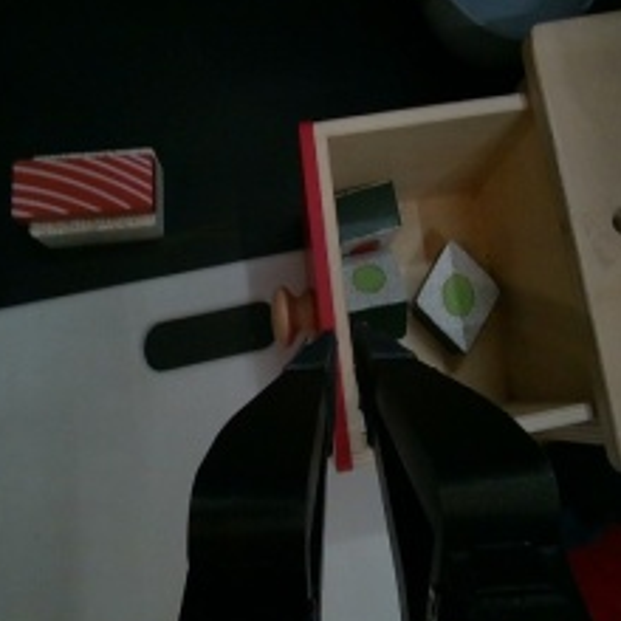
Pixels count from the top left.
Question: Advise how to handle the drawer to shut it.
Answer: Push its red front straight in toward the wooden box, keeping the gripper fingers clear of the edges.

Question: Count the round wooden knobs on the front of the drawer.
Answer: One knob

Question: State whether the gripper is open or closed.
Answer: The gripper is almost closed, with only a narrow gap between its fingertips.

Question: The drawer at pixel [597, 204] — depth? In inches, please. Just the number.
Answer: 7.1

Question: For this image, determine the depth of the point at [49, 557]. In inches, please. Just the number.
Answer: 9.3

